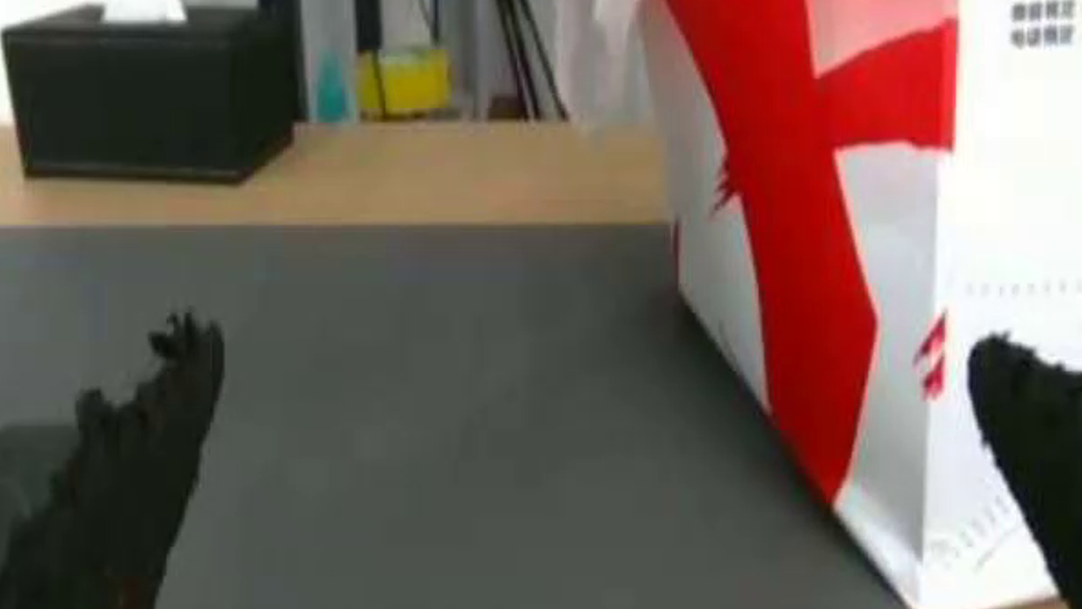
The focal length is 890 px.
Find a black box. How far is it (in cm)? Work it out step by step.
Position in the image: (190, 103)
Endpoints: (11, 92), (297, 96)
Apparent size = √((297 − 11)² + (96 − 92)²) = 286 px
Physical size ≈ 23.7 cm
Depth = focal length × physical size ÷ apparent size = 890 × 23.7 ÷ 286 = 73.8 cm
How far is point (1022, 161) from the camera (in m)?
0.286
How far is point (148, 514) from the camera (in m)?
0.101
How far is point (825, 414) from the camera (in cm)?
34.4
